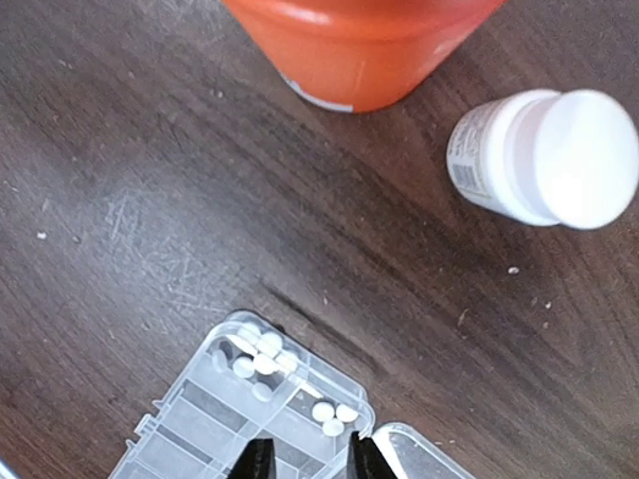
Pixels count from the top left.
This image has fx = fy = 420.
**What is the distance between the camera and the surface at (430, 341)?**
14.2 cm.

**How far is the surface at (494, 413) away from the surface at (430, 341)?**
4.6 cm.

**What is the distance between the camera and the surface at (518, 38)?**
12.0 cm.

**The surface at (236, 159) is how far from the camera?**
13.3 cm.

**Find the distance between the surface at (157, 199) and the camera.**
13.7 cm.

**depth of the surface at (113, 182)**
13.7 cm.

